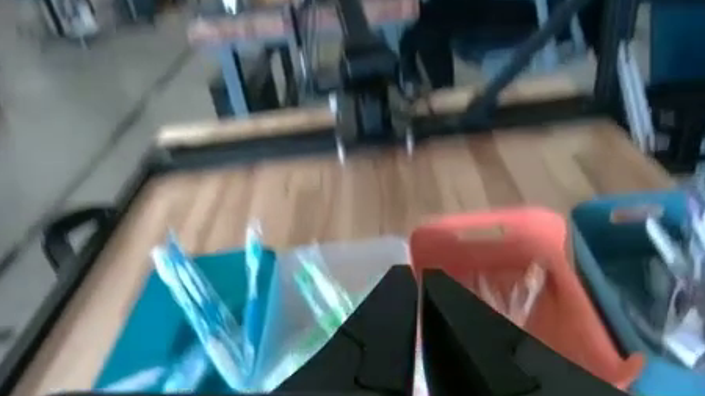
Q1. What's the distance from my viewpoint to the spot at pixel (441, 169) in inches?
A1. Approximately 28.3 inches.

Q2. What's the as-the-crow-flies distance from the spot at pixel (310, 10) to the spot at pixel (326, 141) in inches?
A2. Approximately 44.8 inches.

Q3. Determine whether the spot at pixel (235, 54) is positioned farther from the camera than the spot at pixel (326, 141). Return a boolean.
A3. True

Q4. How long would a straight line from the spot at pixel (353, 196) to the spot at pixel (60, 235) be in inches?
A4. Approximately 15.2 inches.

Q5. Need depth of the spot at pixel (60, 235) from the camera. (Unit: inches)
A5. Approximately 26.3 inches.

Q6. Can you tell how far the spot at pixel (353, 196) is from the camera in inches?
A6. Approximately 27.2 inches.

